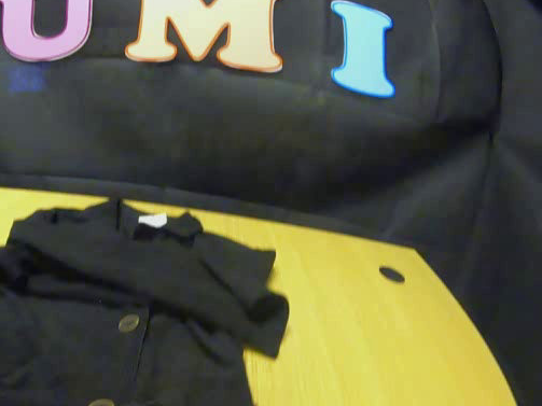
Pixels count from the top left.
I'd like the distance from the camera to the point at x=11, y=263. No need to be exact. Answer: 30 cm
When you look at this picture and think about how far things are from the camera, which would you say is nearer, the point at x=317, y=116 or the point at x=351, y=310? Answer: The point at x=351, y=310
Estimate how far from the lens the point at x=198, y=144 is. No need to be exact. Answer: 82 cm
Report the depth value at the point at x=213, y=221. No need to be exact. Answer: 64 cm
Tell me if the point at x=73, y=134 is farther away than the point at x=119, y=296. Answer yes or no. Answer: Yes
